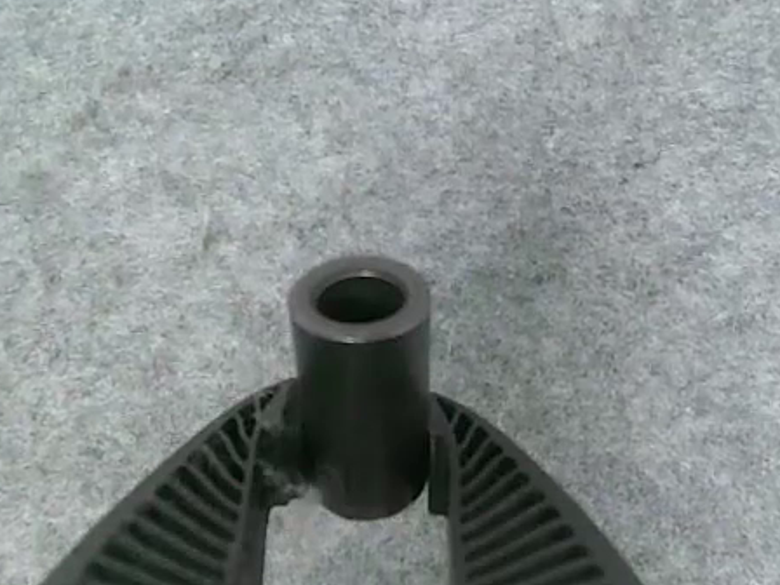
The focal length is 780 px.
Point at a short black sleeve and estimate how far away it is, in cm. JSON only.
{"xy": [357, 387], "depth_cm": 11.1}
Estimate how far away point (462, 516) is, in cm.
10.3
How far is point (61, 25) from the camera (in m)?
0.298
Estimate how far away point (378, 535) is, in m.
0.227
